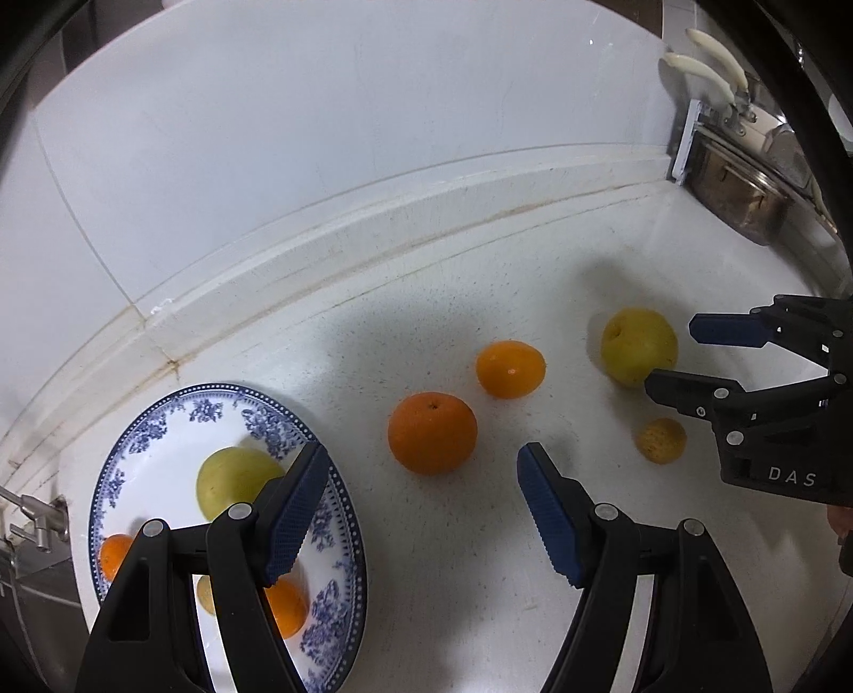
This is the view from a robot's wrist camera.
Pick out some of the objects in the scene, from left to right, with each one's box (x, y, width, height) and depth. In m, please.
blue and white plate: [88, 383, 279, 310]; 0.151 m
small brown longan: [196, 575, 20, 41]; 0.095 m
orange tangerine: [265, 576, 43, 63]; 0.099 m
orange tangerine: [387, 392, 91, 83]; 0.132 m
small brown longan: [635, 418, 52, 46]; 0.129 m

